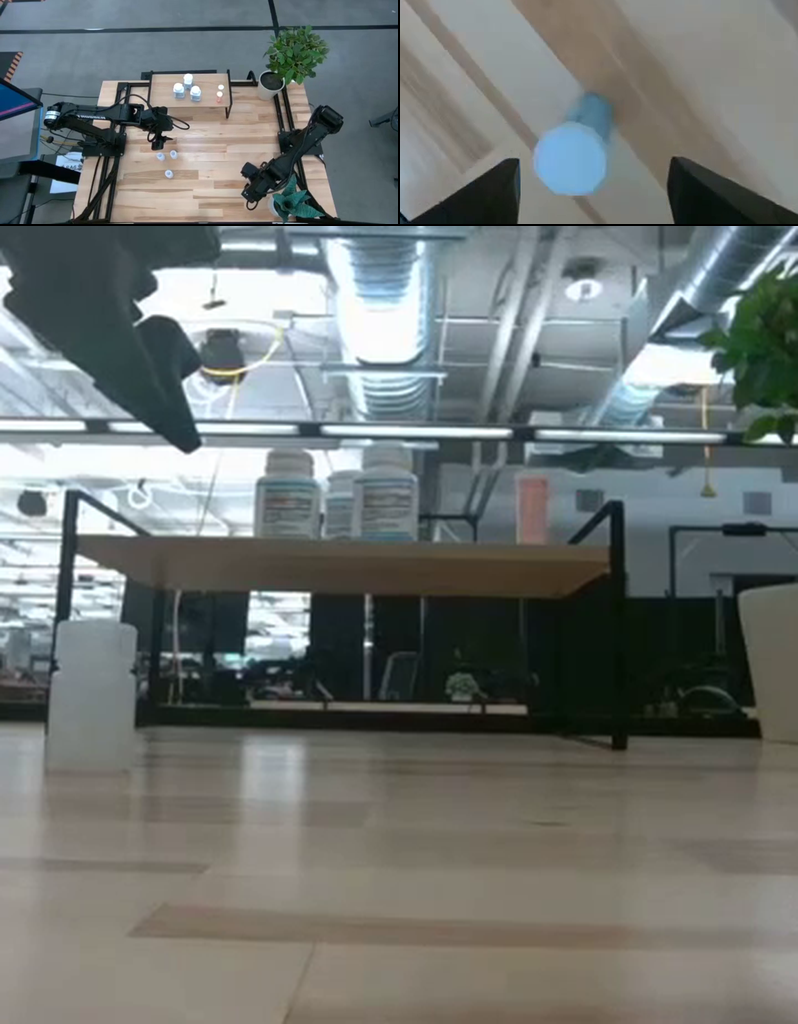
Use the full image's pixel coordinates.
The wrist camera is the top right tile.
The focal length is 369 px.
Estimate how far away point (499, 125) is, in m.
0.206
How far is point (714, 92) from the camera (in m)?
0.176
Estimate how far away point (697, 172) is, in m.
0.093
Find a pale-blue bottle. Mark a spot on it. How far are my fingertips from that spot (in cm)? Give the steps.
Where the fingertips would meet: pixel (595, 174), depth ≈ 10.9 cm
Pale-blue bottle: pixel (571, 156), depth ≈ 13.4 cm
Forward = object depth - fingertip depth = 13.4 - 10.9 = 2.5 cm
Right of the fingertips ≈ -0.6 cm
Down from the fingertips ≈ -0.2 cm
Straight-line distance = √(forward² + right² + down²) = √(2.5² + (-0.6)² + (-0.2)²) = 2.6 cm
